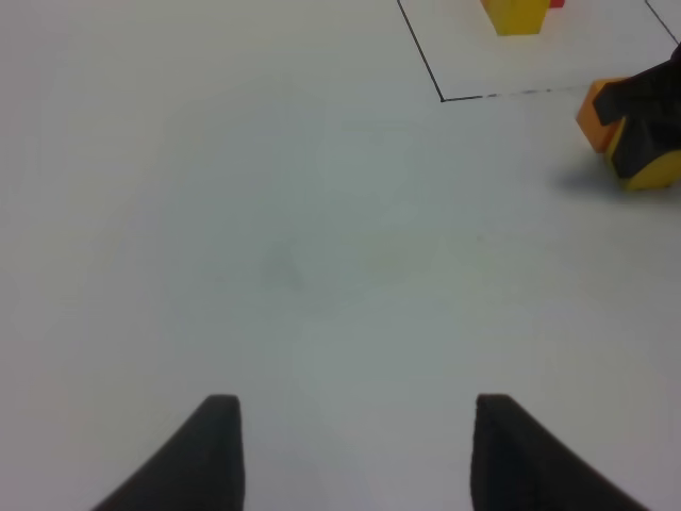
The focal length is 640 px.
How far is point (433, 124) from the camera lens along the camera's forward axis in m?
0.532

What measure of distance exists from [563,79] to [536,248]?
0.202m

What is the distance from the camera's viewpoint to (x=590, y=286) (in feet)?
1.440

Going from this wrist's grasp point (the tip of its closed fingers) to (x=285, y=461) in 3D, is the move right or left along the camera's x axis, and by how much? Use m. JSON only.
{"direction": "left", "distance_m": 0.037}

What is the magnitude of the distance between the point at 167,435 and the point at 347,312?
5.15 inches

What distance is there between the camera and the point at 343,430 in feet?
1.204

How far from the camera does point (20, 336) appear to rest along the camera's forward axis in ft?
1.288

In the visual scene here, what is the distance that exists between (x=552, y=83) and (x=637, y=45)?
11.2 cm

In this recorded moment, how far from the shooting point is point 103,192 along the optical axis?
1.532 feet

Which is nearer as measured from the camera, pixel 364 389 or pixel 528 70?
pixel 364 389

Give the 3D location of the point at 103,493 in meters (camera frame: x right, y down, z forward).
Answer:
(-0.126, 0.121, 0.339)

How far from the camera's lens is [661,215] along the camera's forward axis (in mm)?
483

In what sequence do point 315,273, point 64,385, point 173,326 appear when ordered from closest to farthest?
1. point 64,385
2. point 173,326
3. point 315,273

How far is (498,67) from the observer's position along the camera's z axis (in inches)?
22.92

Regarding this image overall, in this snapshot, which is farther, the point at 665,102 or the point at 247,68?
the point at 247,68

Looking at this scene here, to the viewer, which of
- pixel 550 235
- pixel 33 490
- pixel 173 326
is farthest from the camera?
pixel 550 235

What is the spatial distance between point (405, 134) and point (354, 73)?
3.36 inches

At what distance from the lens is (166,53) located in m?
0.567

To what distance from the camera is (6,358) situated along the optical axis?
38.3 cm

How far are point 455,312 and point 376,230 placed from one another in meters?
0.084

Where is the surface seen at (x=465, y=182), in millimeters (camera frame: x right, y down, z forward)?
(91, -59, 493)

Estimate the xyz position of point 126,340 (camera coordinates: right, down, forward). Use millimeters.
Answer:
(-134, 49, 395)

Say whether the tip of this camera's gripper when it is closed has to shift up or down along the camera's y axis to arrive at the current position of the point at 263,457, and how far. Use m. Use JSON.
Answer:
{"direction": "down", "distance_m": 0.078}

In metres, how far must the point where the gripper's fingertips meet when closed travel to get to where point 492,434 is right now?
0.027

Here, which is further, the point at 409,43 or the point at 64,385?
the point at 409,43

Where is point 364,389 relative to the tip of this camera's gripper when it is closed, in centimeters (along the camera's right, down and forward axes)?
(0.7, 4.7, 26.0)

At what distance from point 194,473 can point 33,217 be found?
1.349ft
